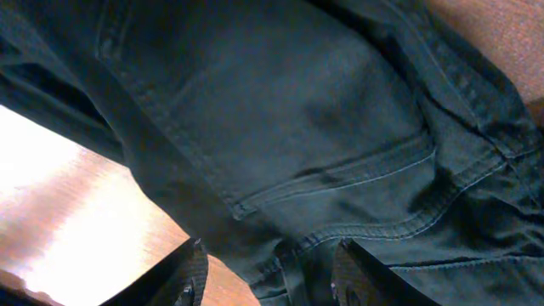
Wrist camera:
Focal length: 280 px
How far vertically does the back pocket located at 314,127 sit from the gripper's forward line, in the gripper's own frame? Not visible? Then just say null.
up by 0.2 cm
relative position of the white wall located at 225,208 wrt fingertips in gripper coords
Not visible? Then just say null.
null
